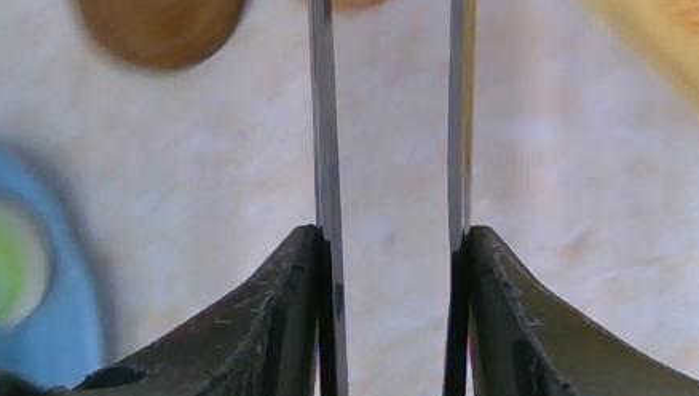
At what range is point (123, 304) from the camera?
1.304 feet

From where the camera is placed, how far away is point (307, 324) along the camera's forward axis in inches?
3.69

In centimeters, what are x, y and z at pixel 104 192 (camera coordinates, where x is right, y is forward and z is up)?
(-13.5, 39.9, 0.4)

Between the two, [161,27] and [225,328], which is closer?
[225,328]

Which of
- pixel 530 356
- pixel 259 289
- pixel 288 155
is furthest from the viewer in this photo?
pixel 288 155

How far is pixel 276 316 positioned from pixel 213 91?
28.8cm

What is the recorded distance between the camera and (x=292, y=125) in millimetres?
354

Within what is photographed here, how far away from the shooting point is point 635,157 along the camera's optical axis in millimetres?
294

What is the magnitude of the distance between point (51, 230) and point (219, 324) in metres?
0.333

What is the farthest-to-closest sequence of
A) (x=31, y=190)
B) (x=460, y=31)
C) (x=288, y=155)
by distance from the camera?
(x=31, y=190) → (x=288, y=155) → (x=460, y=31)

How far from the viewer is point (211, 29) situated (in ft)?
1.178

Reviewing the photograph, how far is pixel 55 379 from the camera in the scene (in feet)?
1.345

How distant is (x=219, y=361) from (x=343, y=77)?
0.894 feet

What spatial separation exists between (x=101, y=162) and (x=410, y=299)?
0.192m

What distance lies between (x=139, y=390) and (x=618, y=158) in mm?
268

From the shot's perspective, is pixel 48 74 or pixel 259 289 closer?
pixel 259 289

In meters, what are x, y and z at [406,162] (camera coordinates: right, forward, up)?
(0.028, 0.333, 0.018)

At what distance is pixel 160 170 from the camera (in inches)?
15.14

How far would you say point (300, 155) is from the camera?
0.353 m

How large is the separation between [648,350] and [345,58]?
7.71 inches

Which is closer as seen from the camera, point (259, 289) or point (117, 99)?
point (259, 289)

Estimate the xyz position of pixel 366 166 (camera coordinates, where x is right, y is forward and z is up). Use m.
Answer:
(0.009, 0.340, 0.016)

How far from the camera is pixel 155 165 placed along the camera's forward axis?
386 millimetres
